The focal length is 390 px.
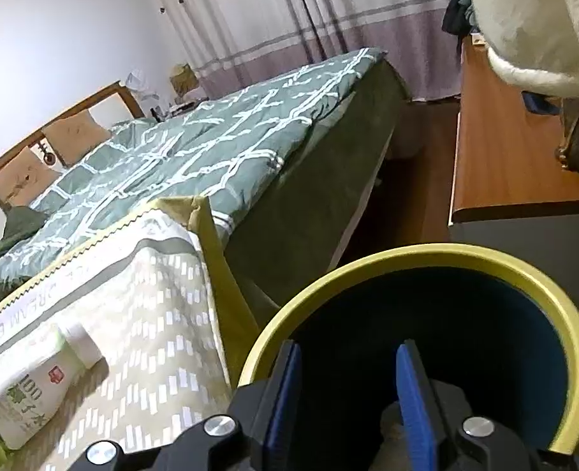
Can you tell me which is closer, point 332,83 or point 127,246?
point 127,246

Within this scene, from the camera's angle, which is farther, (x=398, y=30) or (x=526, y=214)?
(x=398, y=30)

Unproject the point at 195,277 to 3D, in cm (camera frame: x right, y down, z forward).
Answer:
(-9.3, 4.1, 37.7)

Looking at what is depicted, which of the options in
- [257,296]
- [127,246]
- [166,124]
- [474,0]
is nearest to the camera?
[474,0]

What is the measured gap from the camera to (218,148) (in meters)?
1.337

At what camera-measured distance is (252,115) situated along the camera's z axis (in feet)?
5.164

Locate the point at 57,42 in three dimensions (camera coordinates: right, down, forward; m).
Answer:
(-1.899, -1.523, 2.433)

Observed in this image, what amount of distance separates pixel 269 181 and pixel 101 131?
2159 mm

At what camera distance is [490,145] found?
0.676 m

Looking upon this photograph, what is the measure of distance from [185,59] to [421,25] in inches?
83.12

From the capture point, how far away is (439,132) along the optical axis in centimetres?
221.9

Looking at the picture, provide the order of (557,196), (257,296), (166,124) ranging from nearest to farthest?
(557,196), (257,296), (166,124)

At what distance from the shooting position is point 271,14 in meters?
2.799

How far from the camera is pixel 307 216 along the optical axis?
43.00 inches

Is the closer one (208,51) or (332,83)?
(332,83)

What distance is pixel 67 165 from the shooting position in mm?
2351

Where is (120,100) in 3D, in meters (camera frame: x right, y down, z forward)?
(-1.433, -1.119, 2.925)

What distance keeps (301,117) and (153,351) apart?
111.8 centimetres

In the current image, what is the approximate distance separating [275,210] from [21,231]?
1612 millimetres

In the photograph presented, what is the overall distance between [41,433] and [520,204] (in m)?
0.631

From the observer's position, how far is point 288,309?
1.023 ft

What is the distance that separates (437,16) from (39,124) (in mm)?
2923

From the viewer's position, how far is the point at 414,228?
1555mm
